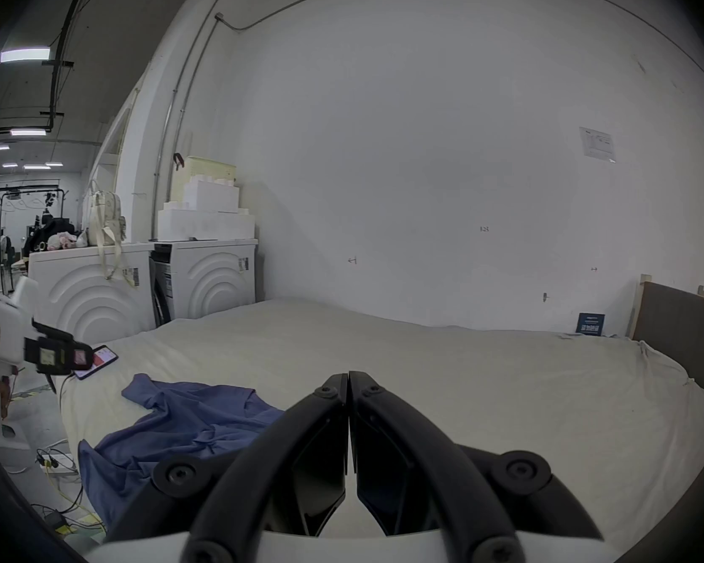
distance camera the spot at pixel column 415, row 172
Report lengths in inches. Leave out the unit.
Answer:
41
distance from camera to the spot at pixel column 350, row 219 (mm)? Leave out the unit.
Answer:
1225
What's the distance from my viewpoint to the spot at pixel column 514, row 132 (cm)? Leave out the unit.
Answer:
82
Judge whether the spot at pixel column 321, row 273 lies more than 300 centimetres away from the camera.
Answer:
no
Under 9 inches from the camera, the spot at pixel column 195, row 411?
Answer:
no
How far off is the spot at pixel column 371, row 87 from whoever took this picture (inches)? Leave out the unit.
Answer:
41
